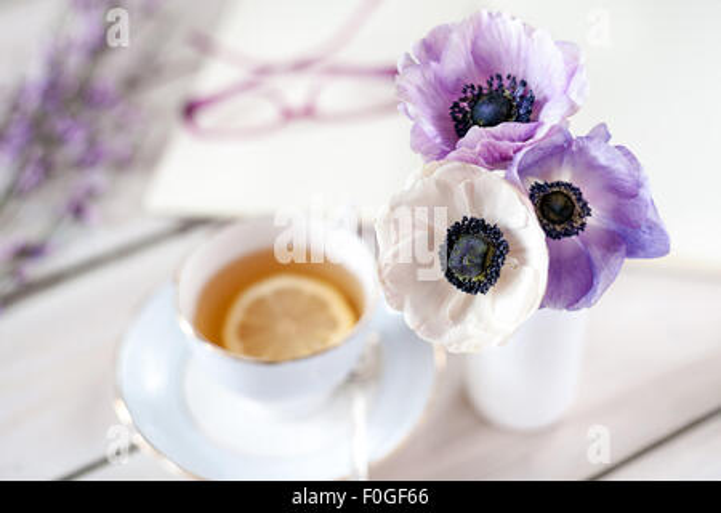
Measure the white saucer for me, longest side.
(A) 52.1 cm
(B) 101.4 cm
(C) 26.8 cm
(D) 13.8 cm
D
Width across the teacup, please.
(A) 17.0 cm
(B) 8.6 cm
B
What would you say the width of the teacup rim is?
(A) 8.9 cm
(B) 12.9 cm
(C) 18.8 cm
A
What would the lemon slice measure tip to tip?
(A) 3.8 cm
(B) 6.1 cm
B
